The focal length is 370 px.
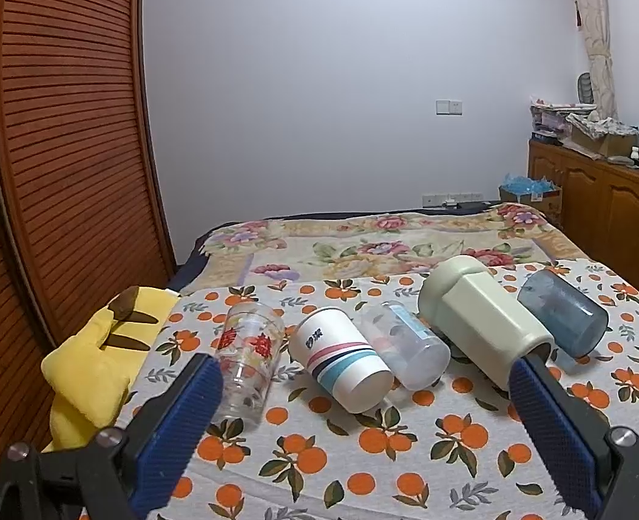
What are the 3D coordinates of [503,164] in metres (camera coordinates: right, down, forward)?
(1.214, -0.640, 2.216)

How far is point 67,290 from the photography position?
2.404 feet

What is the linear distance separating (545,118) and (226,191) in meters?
2.07

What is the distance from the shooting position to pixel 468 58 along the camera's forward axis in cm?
193.0

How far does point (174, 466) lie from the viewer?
0.08 meters

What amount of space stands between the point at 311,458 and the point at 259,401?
6.8 centimetres

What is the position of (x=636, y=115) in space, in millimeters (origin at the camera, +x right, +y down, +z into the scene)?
(1793, -847, 1438)

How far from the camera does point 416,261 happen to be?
1.16m

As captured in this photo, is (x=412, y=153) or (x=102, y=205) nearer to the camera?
(x=102, y=205)

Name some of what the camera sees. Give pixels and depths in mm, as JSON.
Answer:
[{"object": "yellow plush", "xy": [91, 373], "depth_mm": 475}, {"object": "orange-print cloth", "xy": [346, 519], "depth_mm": 217}]

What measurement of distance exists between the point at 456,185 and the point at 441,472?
7.488 feet

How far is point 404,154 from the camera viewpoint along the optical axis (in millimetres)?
2195

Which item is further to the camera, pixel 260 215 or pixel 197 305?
pixel 260 215

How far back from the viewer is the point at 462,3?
1.77 meters

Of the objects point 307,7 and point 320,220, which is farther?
point 307,7

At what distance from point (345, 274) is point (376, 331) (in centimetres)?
76.7

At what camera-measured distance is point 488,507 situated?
206 millimetres

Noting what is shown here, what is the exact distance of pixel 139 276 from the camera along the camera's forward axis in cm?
111.7
